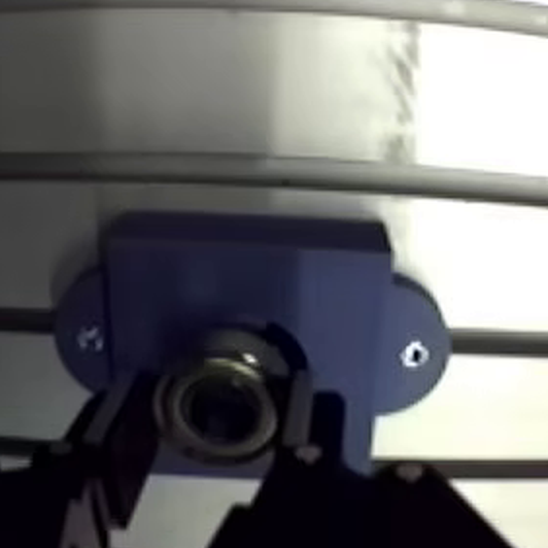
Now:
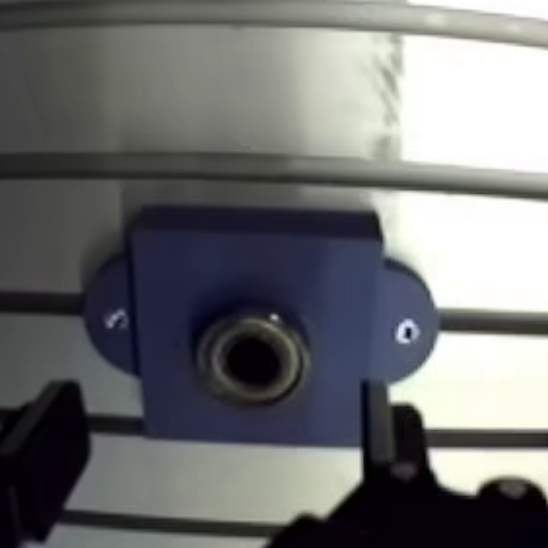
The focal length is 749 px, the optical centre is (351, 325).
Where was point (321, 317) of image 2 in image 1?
[319, 340]
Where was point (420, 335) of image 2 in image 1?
[429, 358]
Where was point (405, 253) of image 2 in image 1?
[414, 267]
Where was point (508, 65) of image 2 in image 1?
[534, 59]
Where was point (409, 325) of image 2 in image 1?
[417, 347]
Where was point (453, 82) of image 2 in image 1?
[474, 77]
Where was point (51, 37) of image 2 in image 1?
[26, 23]
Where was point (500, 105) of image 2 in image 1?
[525, 104]
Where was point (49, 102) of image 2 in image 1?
[23, 94]
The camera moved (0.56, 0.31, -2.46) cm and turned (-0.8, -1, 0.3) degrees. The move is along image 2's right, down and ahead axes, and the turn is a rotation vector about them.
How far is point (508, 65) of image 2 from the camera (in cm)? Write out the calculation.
Same point in image 1: (534, 59)
Lens distortion: too large to triangulate
Estimated depth ≈ 21.7 cm
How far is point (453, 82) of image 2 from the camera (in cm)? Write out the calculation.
Same point in image 1: (474, 77)
Lens distortion: too large to triangulate
Estimated depth ≈ 21.9 cm
